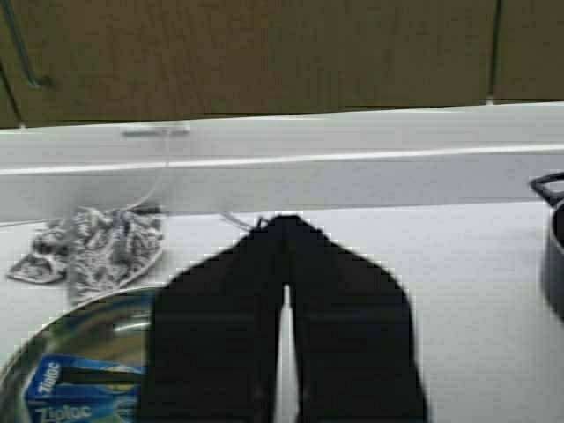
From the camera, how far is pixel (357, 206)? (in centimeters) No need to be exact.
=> The camera is 87 centimeters from pixel (357, 206).
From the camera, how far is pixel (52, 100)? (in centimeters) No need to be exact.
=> The camera is 50 centimeters from pixel (52, 100).
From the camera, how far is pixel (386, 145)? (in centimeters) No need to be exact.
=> The camera is 85 centimeters from pixel (386, 145).
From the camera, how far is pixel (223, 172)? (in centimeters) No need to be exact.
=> The camera is 86 centimeters from pixel (223, 172).
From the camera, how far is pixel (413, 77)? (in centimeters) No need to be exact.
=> The camera is 48 centimeters from pixel (413, 77).
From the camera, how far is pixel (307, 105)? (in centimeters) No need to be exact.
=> The camera is 50 centimeters from pixel (307, 105).
